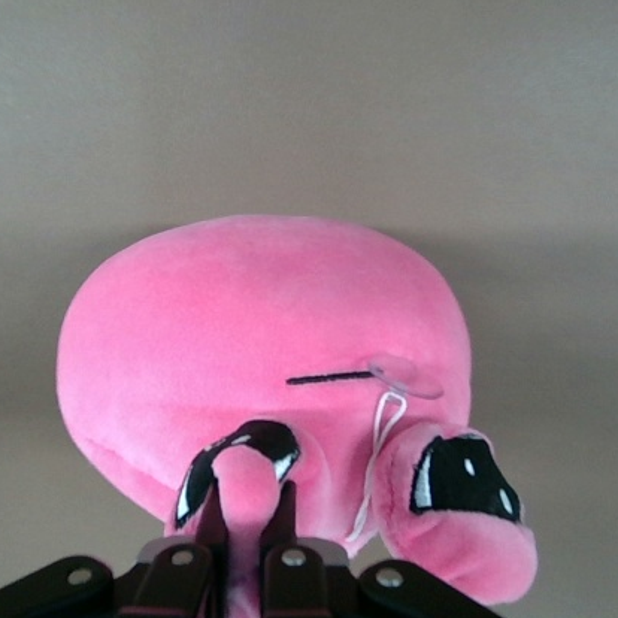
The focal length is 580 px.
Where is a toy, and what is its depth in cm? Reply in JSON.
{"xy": [253, 353], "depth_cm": 23.5}
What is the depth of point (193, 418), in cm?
24.2
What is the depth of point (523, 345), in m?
0.368
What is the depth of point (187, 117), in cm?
33.2
